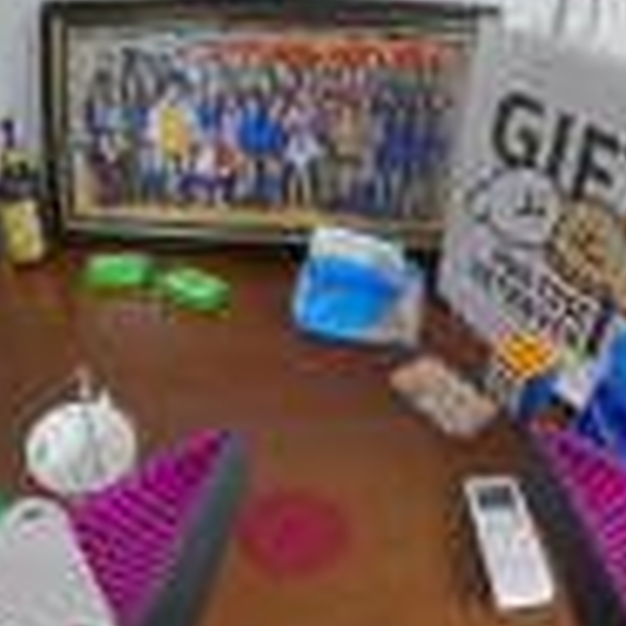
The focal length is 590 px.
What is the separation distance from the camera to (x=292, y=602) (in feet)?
1.40

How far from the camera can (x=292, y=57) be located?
70.1 cm

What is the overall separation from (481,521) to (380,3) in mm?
583

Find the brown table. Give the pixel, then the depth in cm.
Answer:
(366, 407), 59.9 cm

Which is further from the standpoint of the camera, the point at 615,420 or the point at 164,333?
the point at 164,333

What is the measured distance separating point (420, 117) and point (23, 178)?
21.44 inches

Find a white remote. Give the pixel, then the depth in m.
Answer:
(508, 535), 0.451 m

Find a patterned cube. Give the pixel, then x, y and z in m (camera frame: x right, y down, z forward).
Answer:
[521,373], at (0.202, 0.064, 0.554)

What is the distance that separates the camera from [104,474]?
0.47 m

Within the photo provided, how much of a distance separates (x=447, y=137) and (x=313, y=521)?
1.678 feet

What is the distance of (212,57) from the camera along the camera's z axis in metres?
0.71

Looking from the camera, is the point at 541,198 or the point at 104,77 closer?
the point at 541,198

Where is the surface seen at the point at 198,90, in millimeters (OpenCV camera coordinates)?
(-157, -284, 725)

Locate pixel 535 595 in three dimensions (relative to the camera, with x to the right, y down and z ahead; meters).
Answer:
(0.161, 0.228, 0.397)

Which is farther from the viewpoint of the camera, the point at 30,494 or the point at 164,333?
the point at 164,333

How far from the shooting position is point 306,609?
42.1 centimetres

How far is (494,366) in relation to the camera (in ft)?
1.92

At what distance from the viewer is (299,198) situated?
30.84 inches

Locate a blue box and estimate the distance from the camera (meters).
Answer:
(353, 286), 0.661 meters

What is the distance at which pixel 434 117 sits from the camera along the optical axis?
72.5cm

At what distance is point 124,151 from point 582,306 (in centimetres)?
61.5

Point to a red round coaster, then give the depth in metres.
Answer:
(292, 528), 0.482 metres
